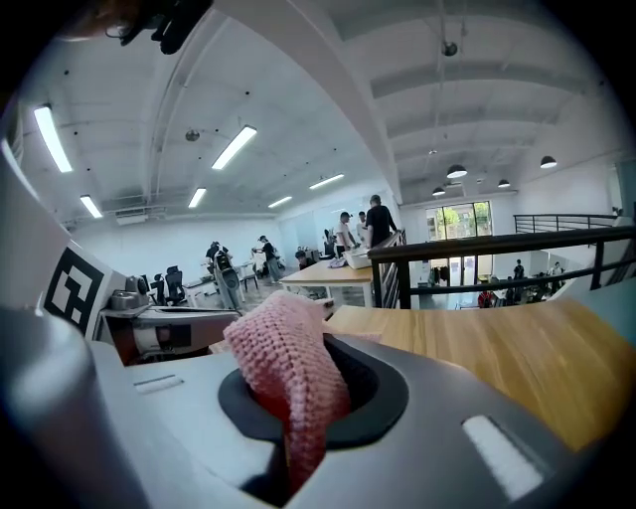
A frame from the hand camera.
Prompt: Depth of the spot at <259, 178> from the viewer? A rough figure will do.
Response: about 472 centimeters

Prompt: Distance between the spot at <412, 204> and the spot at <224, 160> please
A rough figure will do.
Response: about 662 centimeters

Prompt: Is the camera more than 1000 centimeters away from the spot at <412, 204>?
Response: no

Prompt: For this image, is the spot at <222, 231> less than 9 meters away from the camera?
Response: yes

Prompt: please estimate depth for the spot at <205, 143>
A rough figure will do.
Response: about 238 centimeters

